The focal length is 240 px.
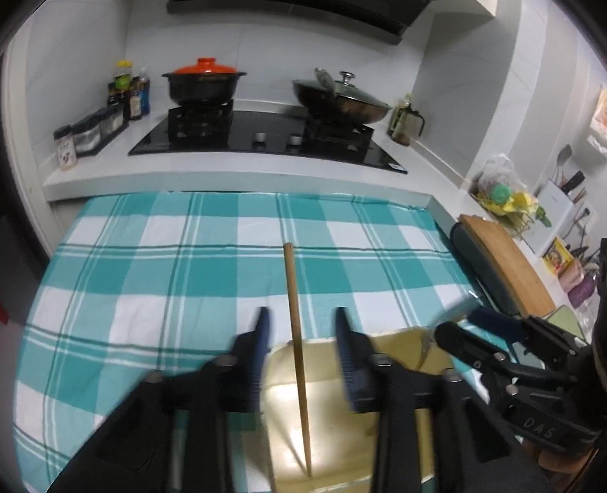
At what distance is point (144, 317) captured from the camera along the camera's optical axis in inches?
9.95

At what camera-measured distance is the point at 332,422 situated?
8.38 inches

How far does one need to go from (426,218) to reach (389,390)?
611 millimetres

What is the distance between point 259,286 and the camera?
0.33 meters

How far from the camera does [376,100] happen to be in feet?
2.00

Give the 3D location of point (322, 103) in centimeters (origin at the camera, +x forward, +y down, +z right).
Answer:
(57.7, -39.2, 5.2)

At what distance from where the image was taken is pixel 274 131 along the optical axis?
0.65m

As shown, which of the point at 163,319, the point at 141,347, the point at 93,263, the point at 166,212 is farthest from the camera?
the point at 166,212

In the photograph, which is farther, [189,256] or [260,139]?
[260,139]

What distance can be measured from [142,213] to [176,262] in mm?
155

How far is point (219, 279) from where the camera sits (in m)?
0.33

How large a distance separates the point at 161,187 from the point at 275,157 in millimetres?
262

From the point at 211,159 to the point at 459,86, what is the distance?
35.46 inches

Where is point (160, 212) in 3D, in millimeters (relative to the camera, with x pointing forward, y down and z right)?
(394, -66, -270)

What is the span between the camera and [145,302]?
268 millimetres

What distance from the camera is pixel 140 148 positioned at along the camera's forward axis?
45.4 centimetres

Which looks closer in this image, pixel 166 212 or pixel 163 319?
pixel 163 319
